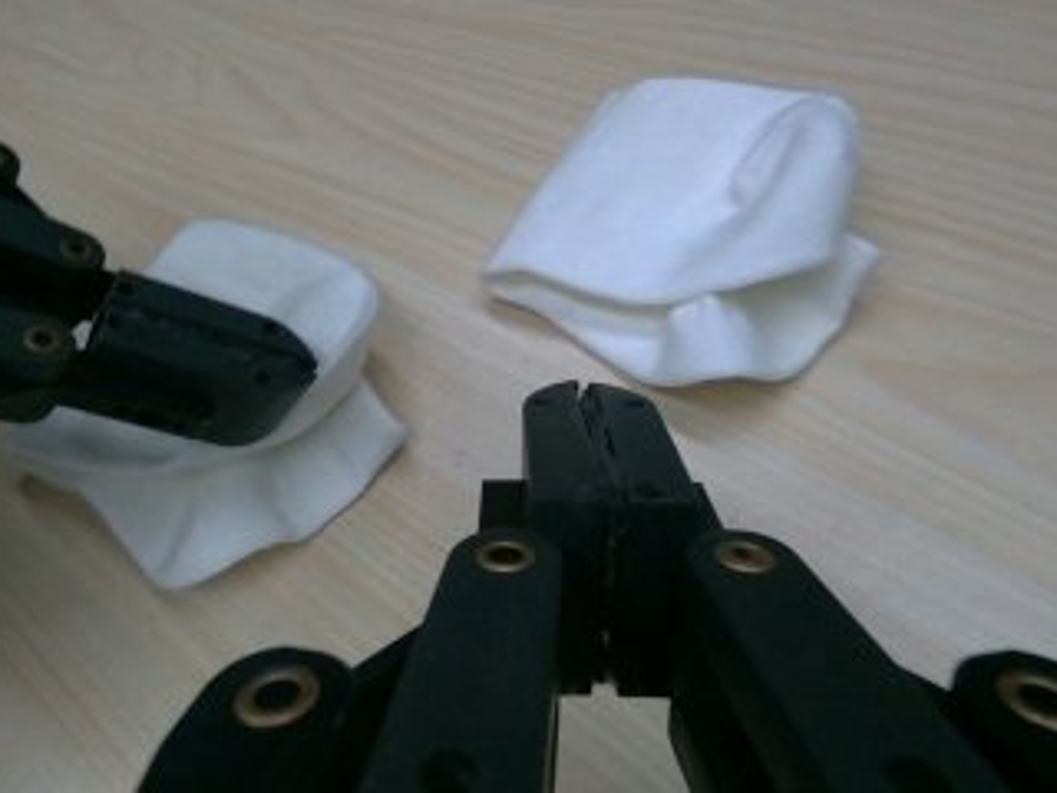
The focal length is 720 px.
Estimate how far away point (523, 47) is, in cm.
26.8
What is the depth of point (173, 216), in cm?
23.8
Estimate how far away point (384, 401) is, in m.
0.183
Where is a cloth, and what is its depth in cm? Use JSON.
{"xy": [678, 249], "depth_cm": 18.2}
